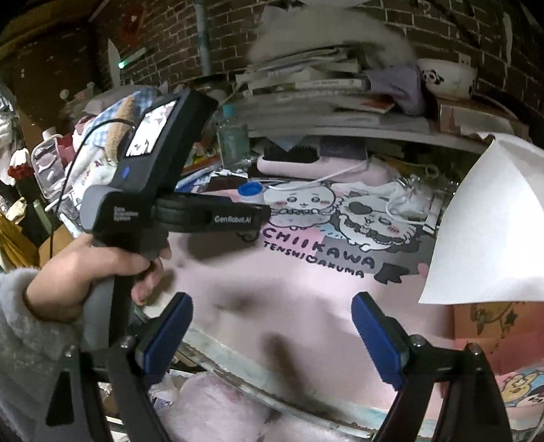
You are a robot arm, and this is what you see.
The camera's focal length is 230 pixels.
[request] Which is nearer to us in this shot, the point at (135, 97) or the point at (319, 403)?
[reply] point at (319, 403)
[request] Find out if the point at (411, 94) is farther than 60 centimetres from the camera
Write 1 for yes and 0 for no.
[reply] 0
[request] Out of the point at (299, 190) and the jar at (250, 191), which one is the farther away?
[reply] point at (299, 190)
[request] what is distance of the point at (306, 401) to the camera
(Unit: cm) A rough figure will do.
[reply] 11
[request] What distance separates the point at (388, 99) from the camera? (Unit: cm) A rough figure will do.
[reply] 31
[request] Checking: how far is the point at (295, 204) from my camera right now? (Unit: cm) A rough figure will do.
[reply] 28
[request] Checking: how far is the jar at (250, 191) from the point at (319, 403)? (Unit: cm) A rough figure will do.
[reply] 22
